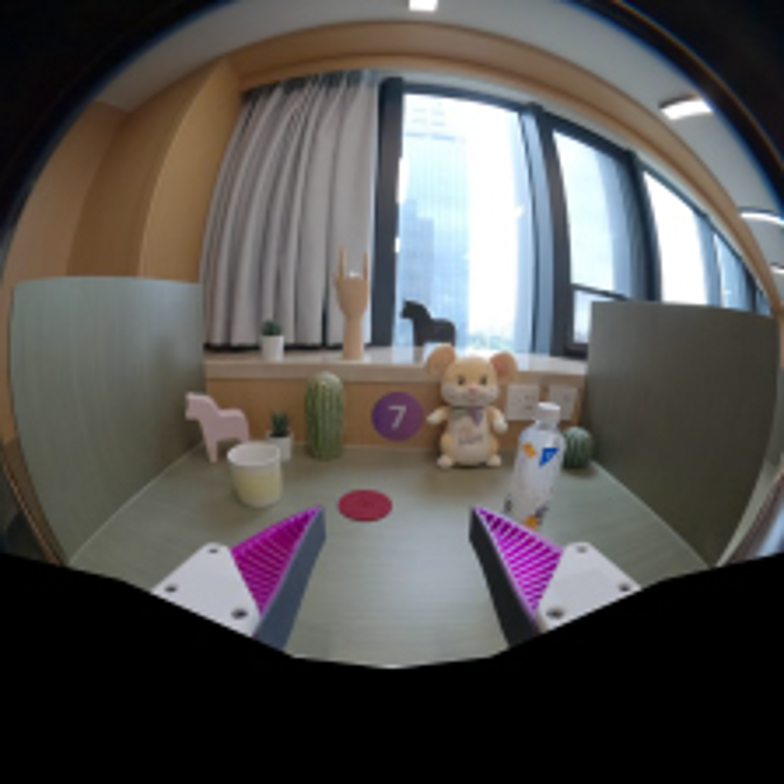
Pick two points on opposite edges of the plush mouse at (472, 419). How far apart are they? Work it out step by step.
Physical span ≈ 22.0 cm
Edges: (472, 358), (472, 463)
Apparent span = 463 - 358 = 105 px
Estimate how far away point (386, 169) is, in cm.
100.0
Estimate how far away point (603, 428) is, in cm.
59.7
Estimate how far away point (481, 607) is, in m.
0.274
